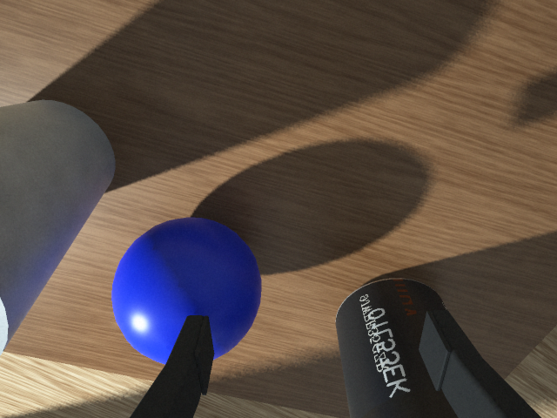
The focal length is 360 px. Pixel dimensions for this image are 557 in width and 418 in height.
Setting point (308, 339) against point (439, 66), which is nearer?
point (439, 66)

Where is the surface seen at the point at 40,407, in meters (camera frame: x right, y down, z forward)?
(-0.186, 0.155, 0.283)

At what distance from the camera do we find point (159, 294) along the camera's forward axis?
14.0cm

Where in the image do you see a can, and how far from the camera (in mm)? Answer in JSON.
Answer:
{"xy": [388, 351], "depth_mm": 168}

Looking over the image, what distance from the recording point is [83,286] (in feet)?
0.718

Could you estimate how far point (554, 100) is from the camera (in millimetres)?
161

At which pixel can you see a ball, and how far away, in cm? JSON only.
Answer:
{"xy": [185, 285], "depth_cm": 14.1}

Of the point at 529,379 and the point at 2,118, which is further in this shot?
the point at 529,379

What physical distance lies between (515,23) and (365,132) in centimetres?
7.1

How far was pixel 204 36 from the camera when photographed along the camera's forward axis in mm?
150

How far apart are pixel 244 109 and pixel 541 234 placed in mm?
171

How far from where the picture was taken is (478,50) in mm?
151

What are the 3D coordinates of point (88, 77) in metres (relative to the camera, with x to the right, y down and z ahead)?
(-0.084, -0.058, 0.159)

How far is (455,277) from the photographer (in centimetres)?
21.1

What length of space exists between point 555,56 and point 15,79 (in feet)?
0.764

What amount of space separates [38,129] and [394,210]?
0.532 feet

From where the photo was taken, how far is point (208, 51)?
0.503 ft

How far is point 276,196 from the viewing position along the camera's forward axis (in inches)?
7.35

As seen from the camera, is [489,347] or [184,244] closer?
[184,244]
